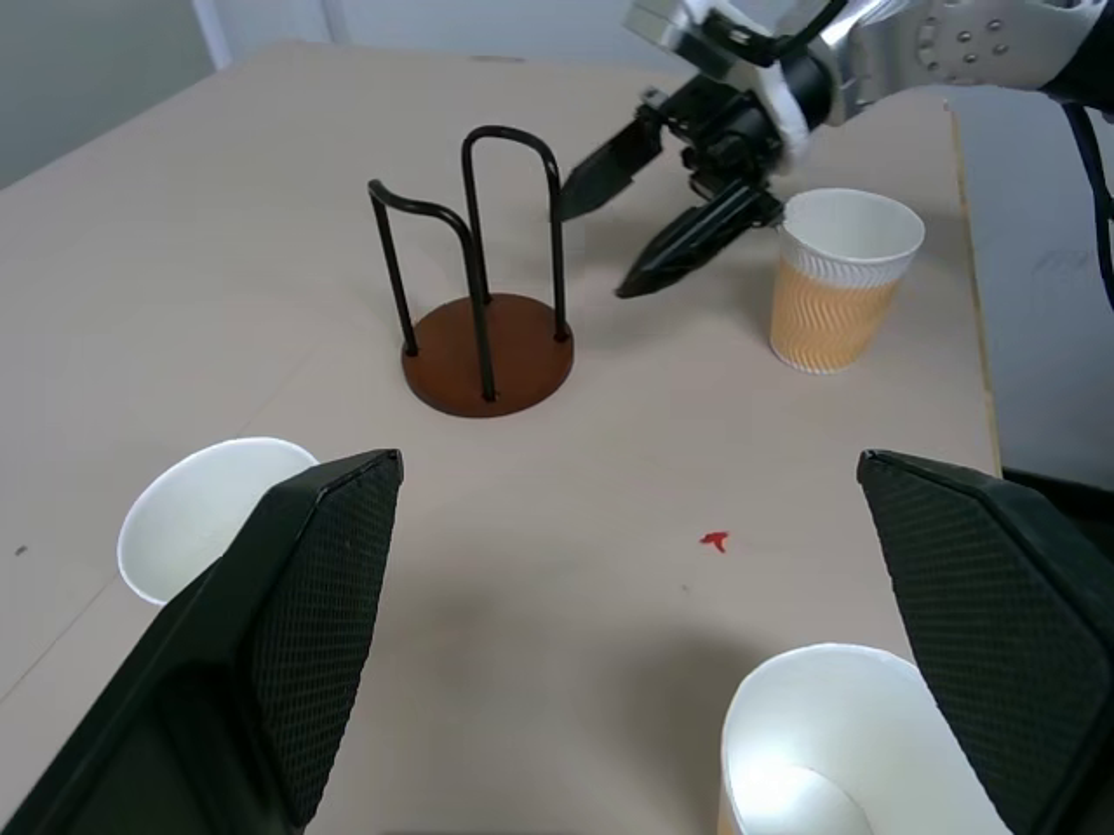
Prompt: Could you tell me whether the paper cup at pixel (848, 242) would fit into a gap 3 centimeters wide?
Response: No.

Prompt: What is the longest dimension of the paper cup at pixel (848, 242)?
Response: 10.3 centimeters.

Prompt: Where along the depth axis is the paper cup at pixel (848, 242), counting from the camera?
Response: 38.8 centimeters.

